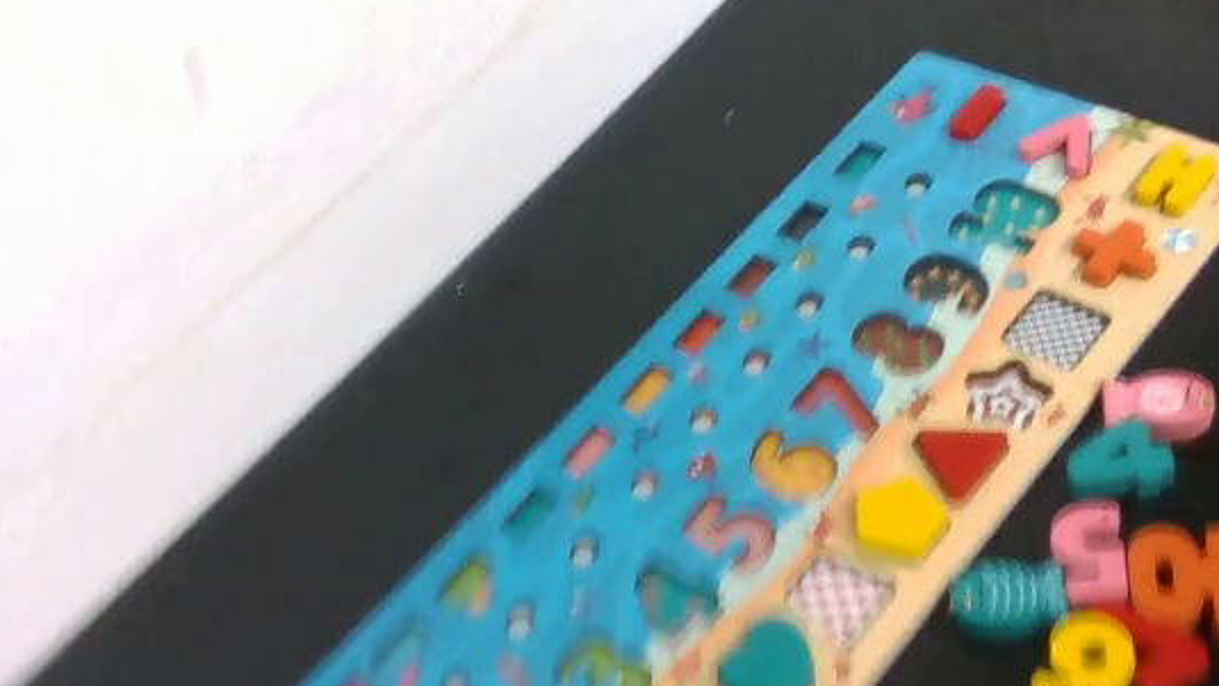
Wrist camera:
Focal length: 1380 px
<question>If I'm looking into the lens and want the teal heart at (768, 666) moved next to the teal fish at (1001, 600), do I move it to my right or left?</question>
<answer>left</answer>
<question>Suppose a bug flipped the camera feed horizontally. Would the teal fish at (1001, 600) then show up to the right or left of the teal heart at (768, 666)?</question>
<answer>left</answer>
